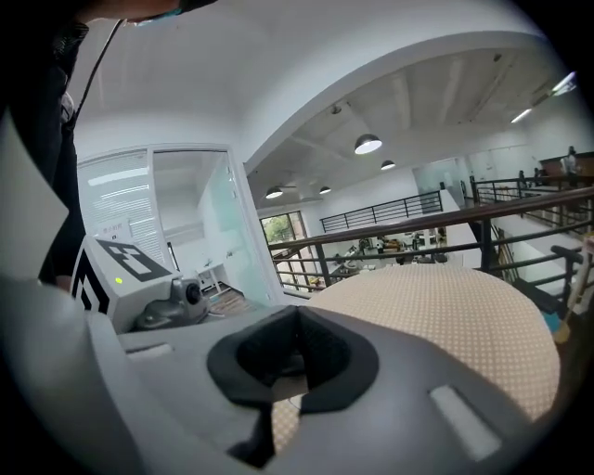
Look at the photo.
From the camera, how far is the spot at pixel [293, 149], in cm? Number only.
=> 445.7
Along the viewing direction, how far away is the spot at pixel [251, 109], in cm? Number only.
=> 153.2
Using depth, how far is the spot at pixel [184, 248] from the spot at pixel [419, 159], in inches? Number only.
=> 377.6
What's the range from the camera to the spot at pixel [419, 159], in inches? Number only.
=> 181.6
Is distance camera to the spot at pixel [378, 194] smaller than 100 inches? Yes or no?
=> no
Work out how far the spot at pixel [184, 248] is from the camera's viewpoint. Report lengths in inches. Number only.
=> 135.4
